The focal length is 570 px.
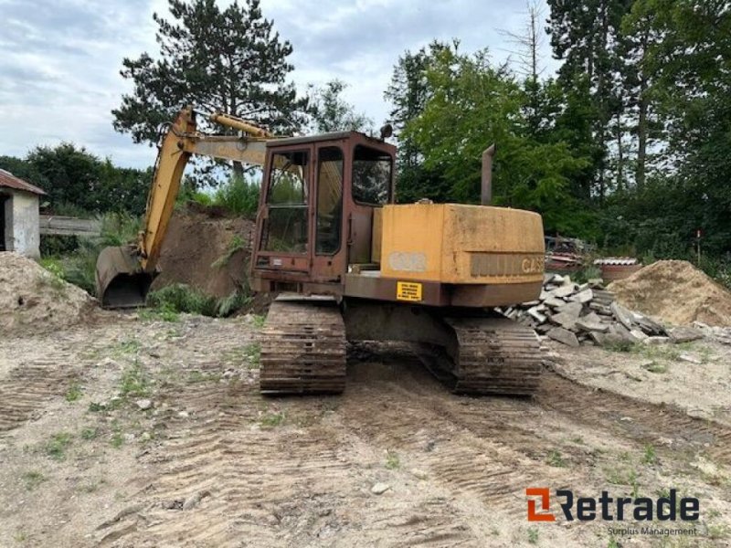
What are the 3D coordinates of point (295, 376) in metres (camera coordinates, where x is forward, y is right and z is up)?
(4.88, -0.60, -0.88)

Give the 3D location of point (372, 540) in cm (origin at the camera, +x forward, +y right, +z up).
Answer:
(272, 3, -127)

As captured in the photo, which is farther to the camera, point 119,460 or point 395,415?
point 395,415

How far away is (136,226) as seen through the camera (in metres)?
14.1

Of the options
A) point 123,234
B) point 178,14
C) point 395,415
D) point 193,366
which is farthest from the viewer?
point 178,14

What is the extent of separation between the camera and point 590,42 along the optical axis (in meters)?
27.4

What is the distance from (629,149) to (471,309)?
24782 millimetres

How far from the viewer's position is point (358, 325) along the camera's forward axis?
5.70m

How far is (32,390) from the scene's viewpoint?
5.22m

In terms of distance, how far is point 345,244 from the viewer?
209 inches

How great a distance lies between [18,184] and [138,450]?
19.6 m

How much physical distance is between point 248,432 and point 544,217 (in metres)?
16.3

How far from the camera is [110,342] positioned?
7344 millimetres

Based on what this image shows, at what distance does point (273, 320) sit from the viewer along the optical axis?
5.08 metres

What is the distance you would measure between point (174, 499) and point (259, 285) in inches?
117

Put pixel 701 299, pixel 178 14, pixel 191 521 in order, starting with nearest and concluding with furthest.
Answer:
pixel 191 521
pixel 701 299
pixel 178 14

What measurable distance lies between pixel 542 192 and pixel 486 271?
42.9ft

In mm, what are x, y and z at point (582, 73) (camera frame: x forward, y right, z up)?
(24266, 9197, 8500)

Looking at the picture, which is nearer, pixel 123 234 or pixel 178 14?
pixel 123 234

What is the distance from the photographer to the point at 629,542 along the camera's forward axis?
2766 millimetres

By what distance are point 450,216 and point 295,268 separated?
1700 millimetres

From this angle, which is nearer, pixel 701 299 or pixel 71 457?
pixel 71 457

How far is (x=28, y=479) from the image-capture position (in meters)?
3.41
